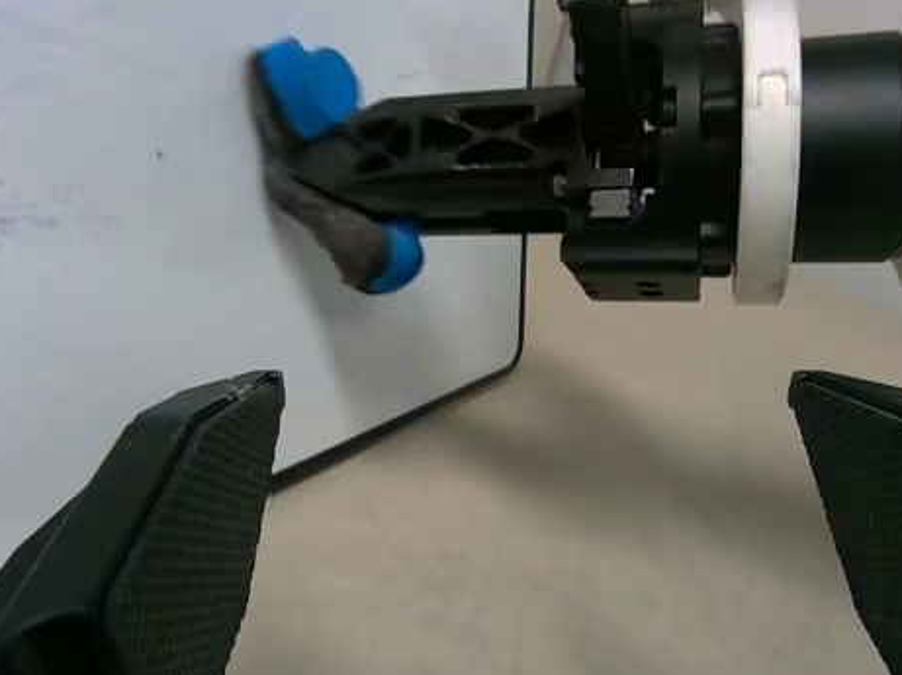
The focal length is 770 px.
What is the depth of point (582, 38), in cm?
14.1
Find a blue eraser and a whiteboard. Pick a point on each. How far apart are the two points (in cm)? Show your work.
Blue eraser: at (314, 85), depth ≈ 18.9 cm
Whiteboard: at (61, 251), depth ≈ 15.8 cm
Gap across the image ≈ 6.4 cm
Depth gap = 18.9 − 15.8 = 3.1 cm
Straight-line distance = √(gap across the image² + depth gap²) = √(6.4² + 3.1²) = 7.1 cm
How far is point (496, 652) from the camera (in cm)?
19.5
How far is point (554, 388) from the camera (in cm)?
34.7
